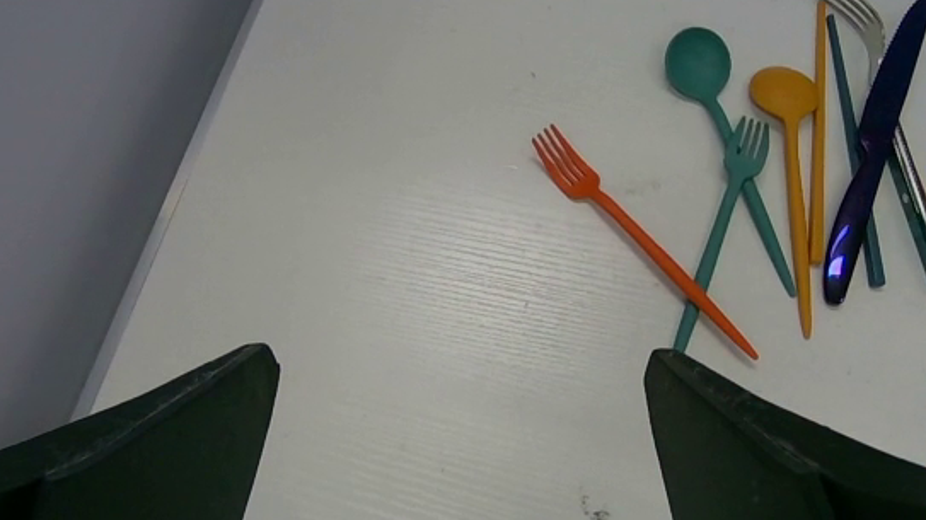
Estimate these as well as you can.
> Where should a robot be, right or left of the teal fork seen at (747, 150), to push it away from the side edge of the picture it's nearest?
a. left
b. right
b
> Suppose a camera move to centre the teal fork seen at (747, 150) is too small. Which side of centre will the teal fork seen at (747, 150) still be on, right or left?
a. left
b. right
b
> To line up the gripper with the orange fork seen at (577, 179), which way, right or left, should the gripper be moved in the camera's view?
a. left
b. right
b
